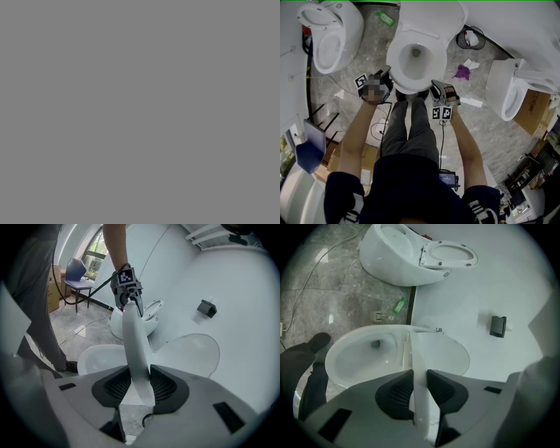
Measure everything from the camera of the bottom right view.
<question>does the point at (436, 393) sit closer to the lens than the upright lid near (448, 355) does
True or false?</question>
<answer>true</answer>
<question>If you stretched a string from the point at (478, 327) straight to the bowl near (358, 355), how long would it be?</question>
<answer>approximately 103.4cm</answer>
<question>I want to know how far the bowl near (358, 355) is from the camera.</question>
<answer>approximately 36.7cm</answer>
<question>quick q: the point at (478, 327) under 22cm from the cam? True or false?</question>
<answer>false</answer>
